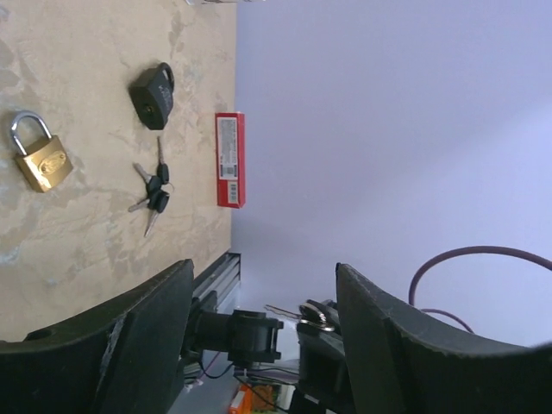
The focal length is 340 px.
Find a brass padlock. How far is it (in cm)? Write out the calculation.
Position in the image: (45, 164)
Edges: (16, 161), (57, 137)
Size in the image = √((57 − 16)² + (161 − 137)²) = 48 px
Actual size ≈ 3.4 cm
Distance = focal length × actual size / size in the image = 340 × 3.4 / 48 = 24.1 cm
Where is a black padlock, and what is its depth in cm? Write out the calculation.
Position in the image: (152, 90)
Edges: (151, 68), (151, 129)
Size in the image = 129 − 68 = 61 px
Actual size ≈ 7.0 cm
Distance = focal length × actual size / size in the image = 340 × 7.0 / 61 = 39.0 cm
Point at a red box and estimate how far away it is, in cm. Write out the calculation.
Position in the image: (228, 122)
Edges: (230, 113), (231, 207)
Size in the image = √((231 − 230)² + (207 − 113)²) = 94 px
Actual size ≈ 18.4 cm
Distance = focal length × actual size / size in the image = 340 × 18.4 / 94 = 66.6 cm
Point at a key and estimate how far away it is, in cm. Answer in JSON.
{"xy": [161, 167], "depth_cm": 44.1}
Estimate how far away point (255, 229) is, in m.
0.846
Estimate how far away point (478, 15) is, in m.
0.706
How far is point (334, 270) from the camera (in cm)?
83.4
